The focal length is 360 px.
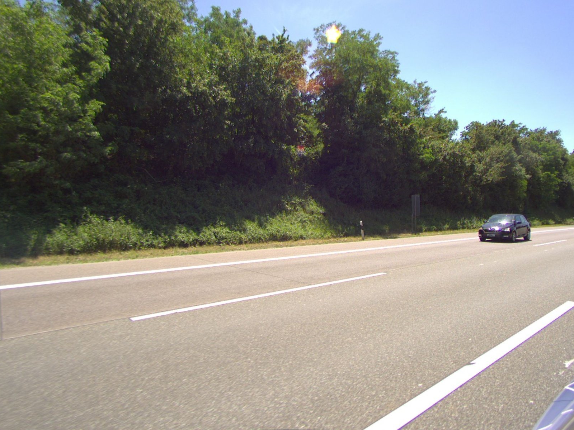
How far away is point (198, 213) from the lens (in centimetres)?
1749

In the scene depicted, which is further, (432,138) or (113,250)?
(432,138)

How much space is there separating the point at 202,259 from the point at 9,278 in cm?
467

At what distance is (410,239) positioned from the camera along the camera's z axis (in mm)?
19337

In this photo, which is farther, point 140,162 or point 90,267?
point 140,162

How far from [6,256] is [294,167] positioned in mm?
19251

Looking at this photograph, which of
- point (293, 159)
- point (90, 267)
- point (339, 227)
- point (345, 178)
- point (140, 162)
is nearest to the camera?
point (90, 267)

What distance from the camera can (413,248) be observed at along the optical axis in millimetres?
14197

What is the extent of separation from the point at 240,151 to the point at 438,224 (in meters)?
17.1

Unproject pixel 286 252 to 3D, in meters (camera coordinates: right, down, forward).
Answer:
(0.00, 1.31, 12.88)

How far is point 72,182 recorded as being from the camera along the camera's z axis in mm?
15839

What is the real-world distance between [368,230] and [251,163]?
939 centimetres

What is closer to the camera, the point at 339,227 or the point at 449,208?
the point at 339,227

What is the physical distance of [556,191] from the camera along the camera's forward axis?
5595cm

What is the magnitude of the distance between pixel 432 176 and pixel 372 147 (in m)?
10.0

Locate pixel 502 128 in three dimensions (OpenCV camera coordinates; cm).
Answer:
(3299, -1282, 5392)

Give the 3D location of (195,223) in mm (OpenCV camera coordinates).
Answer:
(-4283, 391, 16762)

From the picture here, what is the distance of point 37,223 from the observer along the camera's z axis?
1311 cm

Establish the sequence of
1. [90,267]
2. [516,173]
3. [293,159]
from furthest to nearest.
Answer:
[516,173] > [293,159] > [90,267]

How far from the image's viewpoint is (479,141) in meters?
44.5

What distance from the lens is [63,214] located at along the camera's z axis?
14034 millimetres

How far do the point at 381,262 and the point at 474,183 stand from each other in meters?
35.4

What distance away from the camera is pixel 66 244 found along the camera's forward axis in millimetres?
12454
